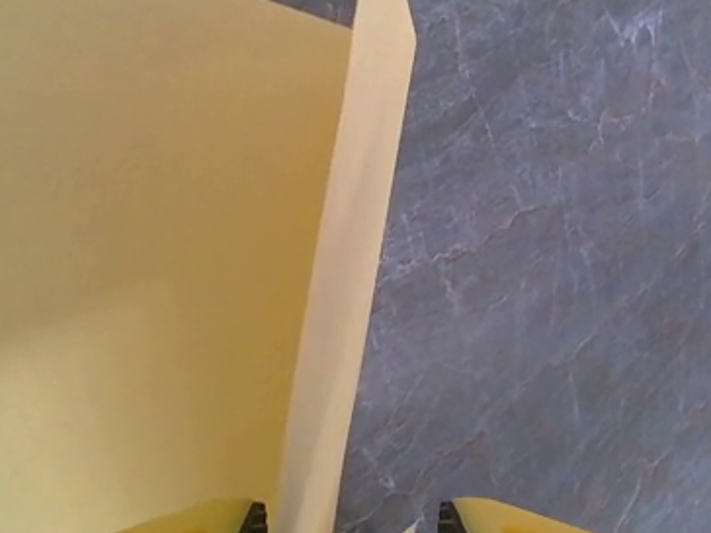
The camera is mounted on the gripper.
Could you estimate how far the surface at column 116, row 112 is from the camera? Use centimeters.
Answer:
I'd say 11.7 cm.
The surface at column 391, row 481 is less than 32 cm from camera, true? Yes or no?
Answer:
Yes
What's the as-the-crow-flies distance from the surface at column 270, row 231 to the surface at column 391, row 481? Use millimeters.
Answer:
I get 79 mm.
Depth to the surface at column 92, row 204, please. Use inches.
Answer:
Roughly 4.6 in.
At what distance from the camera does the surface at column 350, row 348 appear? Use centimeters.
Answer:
I'd estimate 16.7 cm.
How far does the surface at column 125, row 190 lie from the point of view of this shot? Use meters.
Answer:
I'd say 0.121 m.
